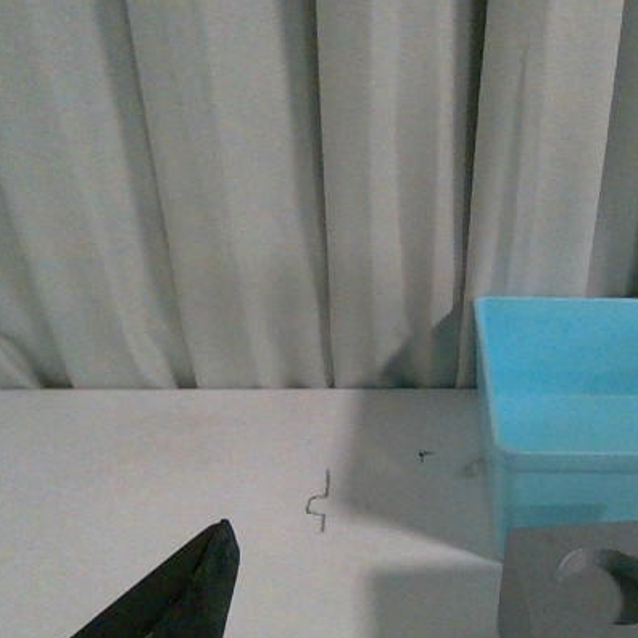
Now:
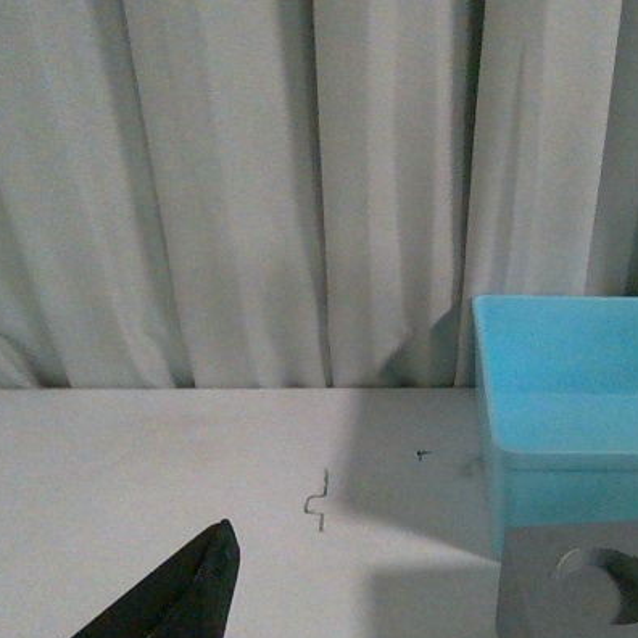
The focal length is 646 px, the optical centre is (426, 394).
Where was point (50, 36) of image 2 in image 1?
[54, 36]
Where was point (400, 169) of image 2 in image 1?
[402, 171]
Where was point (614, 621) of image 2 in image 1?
[616, 621]
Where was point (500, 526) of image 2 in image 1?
[501, 526]
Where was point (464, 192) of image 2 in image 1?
[466, 193]
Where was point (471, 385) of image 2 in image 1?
[472, 386]
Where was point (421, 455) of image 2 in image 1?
[423, 455]
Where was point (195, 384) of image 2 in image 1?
[197, 384]
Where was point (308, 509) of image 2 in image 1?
[310, 510]
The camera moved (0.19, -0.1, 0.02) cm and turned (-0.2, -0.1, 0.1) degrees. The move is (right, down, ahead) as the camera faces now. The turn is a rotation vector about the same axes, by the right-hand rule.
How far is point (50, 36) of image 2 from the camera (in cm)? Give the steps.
In image 1: (54, 36)
Lens distortion: small
Without the rotation = (54, 36) rotated by (0.2, 0.1, -0.1) degrees = (54, 34)
Parallax in x = 54 - 50 = 4 px, too small to triangulate
Estimated depth ~ 44.1 cm
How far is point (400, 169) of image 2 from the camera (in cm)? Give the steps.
In image 1: (402, 171)
Lens distortion: small
Without the rotation = (402, 171) rotated by (0.2, 0.1, -0.1) degrees = (403, 169)
Parallax in x = 403 - 400 = 3 px, too small to triangulate
Estimated depth ~ 51.1 cm
